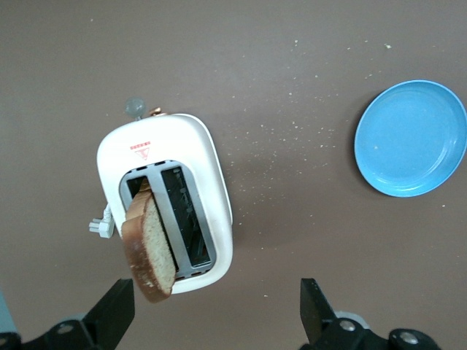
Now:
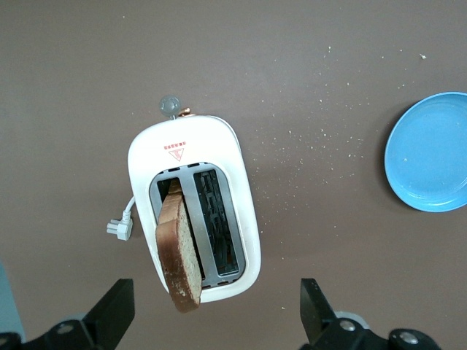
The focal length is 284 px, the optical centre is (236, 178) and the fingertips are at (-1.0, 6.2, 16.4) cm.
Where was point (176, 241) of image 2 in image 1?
[141, 236]
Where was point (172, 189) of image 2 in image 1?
[143, 187]
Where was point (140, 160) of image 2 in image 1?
[108, 160]
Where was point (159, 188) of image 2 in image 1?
[129, 186]
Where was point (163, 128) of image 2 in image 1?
[129, 129]
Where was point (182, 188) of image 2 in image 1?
[150, 186]
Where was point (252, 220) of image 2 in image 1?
[221, 213]
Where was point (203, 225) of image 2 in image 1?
[173, 220]
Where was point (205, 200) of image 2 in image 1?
[180, 195]
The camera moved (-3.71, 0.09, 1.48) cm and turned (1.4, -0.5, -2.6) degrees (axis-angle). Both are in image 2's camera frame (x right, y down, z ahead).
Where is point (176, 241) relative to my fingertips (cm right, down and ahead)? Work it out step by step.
Match in image 1: (141, 236)
Lens distortion: small
With the camera's turn undone = (141, 236) rotated by (-1.4, 0.5, 2.6) degrees = (141, 239)
Disparity in x = 141 − 176 = -35 px
Pixels from centre = 141 − 236 = -95 px
Depth = (focal length × move right − pixels from centre × move ahead) / disparity = (284 × (-3.71) − (-95) × 1.48) / (-35) = (-1053.64 − (-140.6)) / (-35) = -913.04 / (-35) = 26.1 cm
Right of the camera = (x − centre x) × depth / focal length = (176 − 236) × 26.1 / 284 = -5.5 cm
Down from the camera = (y − centre y) × depth / focal length = (241 − 178) × 26.1 / 284 = 5.8 cm
From the fingertips = (right, down, depth) − fingertips = (-5.5, 5.8, 26.1) − (-1.0, 6.2, 16.4) = (-4.5, -0.4, 9.7) cm
Would closing now pinch that exact spot? no
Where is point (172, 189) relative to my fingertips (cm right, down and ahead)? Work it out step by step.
Match in image 1: (143, 187)
Lens distortion: small
With the camera's turn undone = (143, 187) rotated by (-1.4, 0.5, 2.6) degrees = (145, 190)
Disparity in x = 145 − 172 = -27 px
Pixels from centre = 145 − 236 = -91 px
Depth = (focal length × move right − pixels from centre × move ahead) / disparity = (284 × (-3.71) − (-91) × 1.48) / (-27) = (-1053.64 − (-134.68)) / (-27) = -918.96 / (-27) = 34.0 cm
Right of the camera = (x − centre x) × depth / focal length = (172 − 236) × 34.0 / 284 = -7.7 cm
Down from the camera = (y − centre y) × depth / focal length = (189 − 178) × 34.0 / 284 = 1.3 cm
From the fingertips = (right, down, depth) − fingertips = (-7.7, 1.3, 34.0) − (-1.0, 6.2, 16.4) = (-6.7, -4.9, 17.6) cm
Would closing now pinch that exact spot? no
